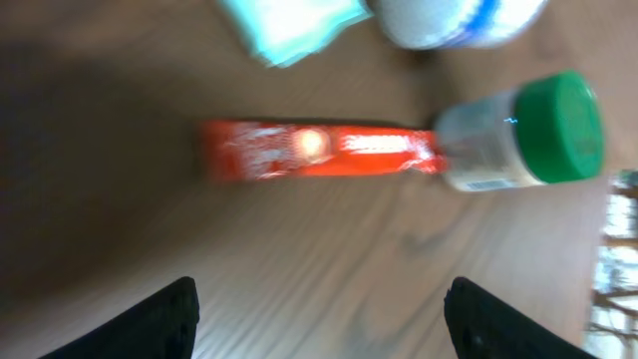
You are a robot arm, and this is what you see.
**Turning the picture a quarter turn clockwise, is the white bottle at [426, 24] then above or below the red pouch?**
below

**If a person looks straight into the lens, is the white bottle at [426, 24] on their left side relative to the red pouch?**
yes

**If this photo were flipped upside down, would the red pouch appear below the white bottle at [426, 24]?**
no

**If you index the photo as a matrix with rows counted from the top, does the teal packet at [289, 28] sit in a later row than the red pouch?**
no

